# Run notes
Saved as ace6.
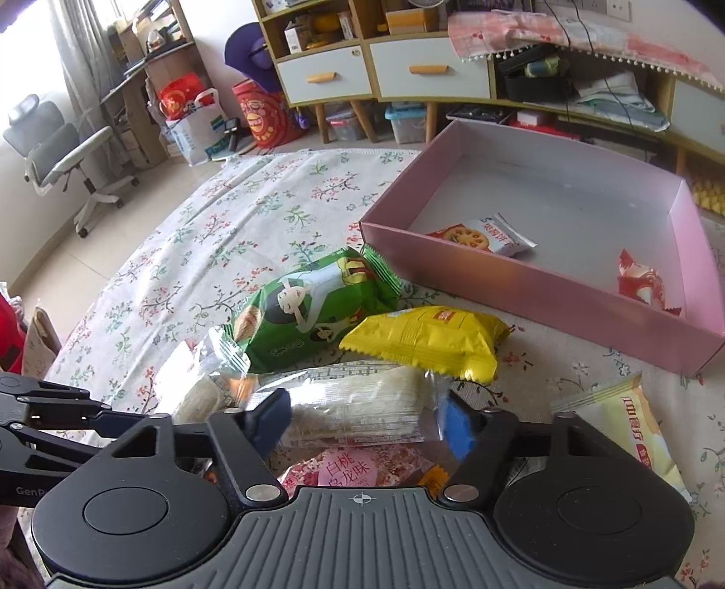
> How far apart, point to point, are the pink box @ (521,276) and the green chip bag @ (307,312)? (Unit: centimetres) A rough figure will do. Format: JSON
{"answer_cm": 12}
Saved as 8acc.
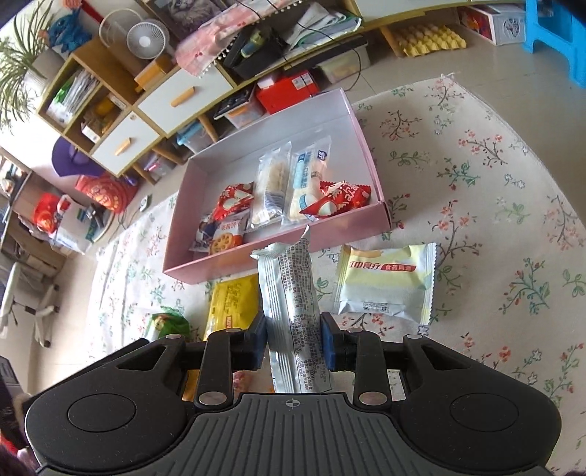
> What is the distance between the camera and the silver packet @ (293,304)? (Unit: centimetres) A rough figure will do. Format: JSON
{"answer_cm": 13}
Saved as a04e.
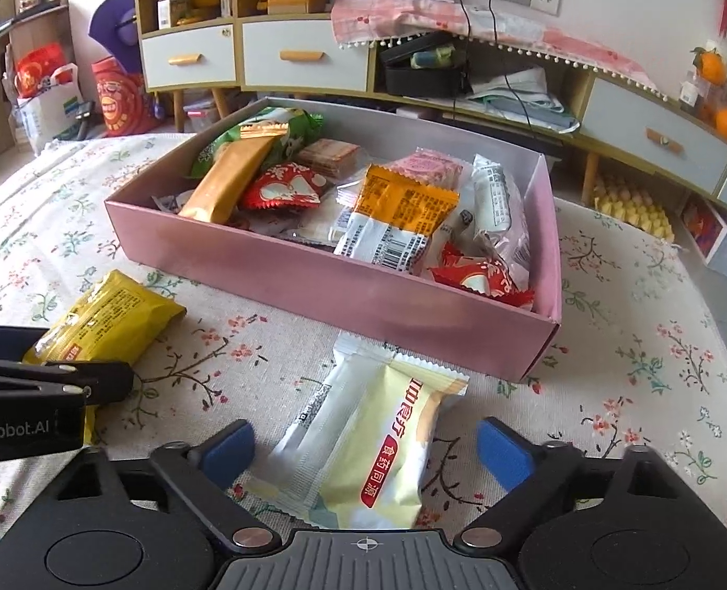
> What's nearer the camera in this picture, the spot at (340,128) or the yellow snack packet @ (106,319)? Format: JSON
{"answer": "yellow snack packet @ (106,319)"}
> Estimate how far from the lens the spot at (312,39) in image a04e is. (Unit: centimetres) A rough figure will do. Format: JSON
{"answer_cm": 84}
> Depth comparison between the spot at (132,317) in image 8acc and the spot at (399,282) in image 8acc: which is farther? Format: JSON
{"answer": "spot at (132,317) in image 8acc"}
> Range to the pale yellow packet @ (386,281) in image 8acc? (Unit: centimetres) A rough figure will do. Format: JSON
{"answer_cm": 20}
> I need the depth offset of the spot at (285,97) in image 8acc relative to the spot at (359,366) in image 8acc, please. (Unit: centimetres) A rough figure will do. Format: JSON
{"answer_cm": 86}
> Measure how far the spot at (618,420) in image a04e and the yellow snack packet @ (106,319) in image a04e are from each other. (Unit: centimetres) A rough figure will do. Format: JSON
{"answer_cm": 26}
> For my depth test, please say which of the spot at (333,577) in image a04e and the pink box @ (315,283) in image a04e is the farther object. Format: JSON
{"answer": "pink box @ (315,283) in image a04e"}
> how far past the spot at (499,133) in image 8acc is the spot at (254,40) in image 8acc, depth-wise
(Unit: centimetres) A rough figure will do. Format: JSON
{"answer_cm": 49}
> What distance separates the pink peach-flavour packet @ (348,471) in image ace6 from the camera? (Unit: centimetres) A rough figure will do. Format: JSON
{"answer_cm": 14}
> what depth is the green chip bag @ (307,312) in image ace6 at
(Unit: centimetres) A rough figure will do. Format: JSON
{"answer_cm": 18}
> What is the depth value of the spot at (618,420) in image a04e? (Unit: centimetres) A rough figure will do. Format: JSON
{"answer_cm": 16}
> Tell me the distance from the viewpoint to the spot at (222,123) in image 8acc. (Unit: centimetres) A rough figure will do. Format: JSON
{"answer_cm": 110}
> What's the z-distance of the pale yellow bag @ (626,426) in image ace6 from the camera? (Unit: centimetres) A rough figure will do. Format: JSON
{"answer_cm": 13}
